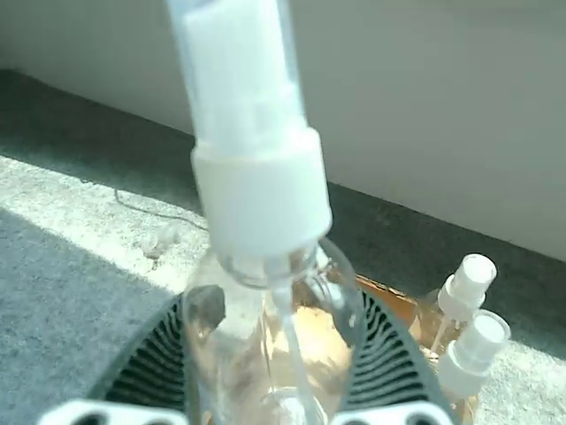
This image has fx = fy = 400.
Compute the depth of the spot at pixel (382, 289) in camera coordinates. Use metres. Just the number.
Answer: 0.326
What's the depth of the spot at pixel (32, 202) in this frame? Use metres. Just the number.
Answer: 0.422
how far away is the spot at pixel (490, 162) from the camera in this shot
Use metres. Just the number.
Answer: 0.364
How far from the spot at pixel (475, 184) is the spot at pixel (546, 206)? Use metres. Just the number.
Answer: 0.065
